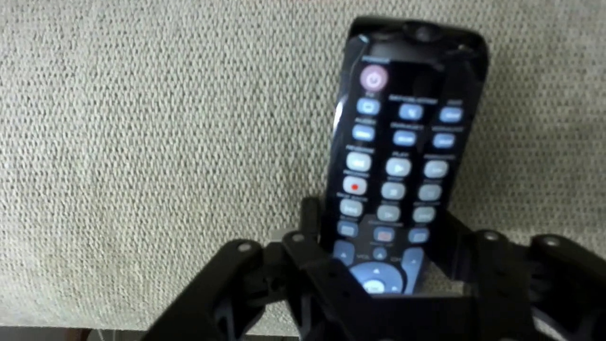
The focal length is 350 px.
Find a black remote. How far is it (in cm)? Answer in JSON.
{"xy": [415, 69], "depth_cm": 11.4}
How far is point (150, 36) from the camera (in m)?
0.163
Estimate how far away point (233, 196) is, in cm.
16.5
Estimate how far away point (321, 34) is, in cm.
15.5
